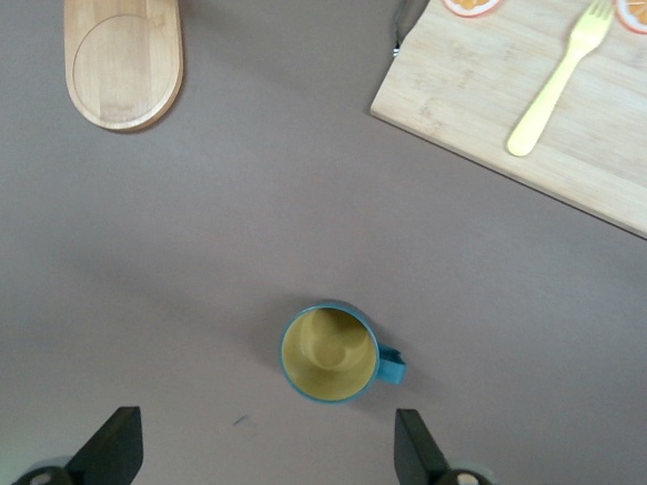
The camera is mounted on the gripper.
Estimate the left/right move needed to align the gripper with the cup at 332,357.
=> Right by 4.8 cm.
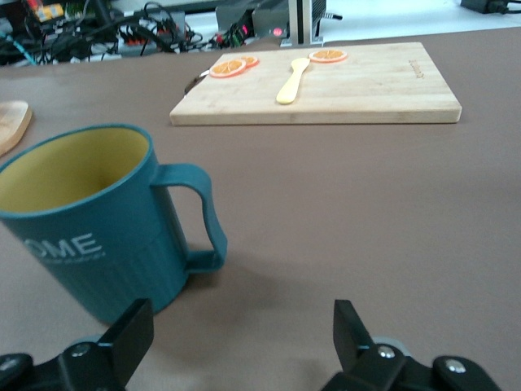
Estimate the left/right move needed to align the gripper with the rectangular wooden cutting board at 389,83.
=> Right by 16.5 cm.
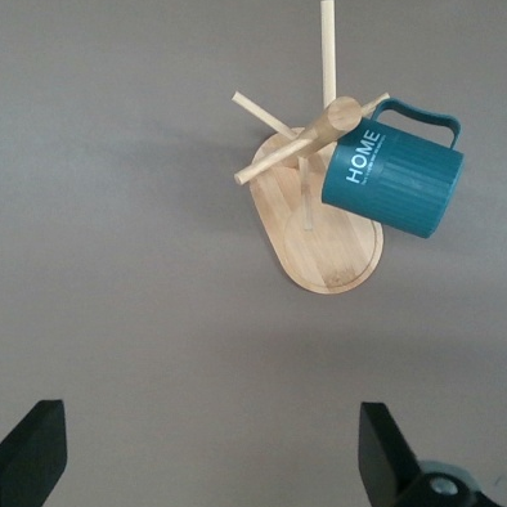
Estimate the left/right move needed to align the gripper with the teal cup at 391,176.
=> Right by 12.6 cm.
